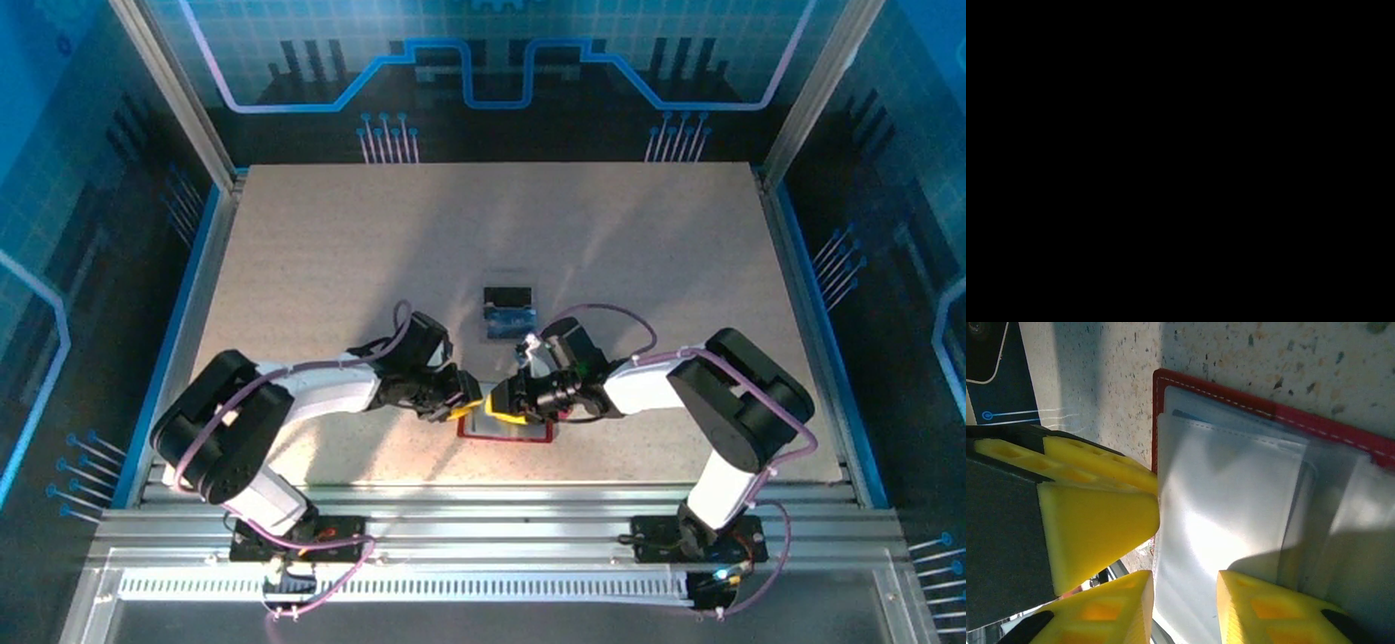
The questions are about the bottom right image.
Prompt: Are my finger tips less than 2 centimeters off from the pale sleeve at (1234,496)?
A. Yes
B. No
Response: B

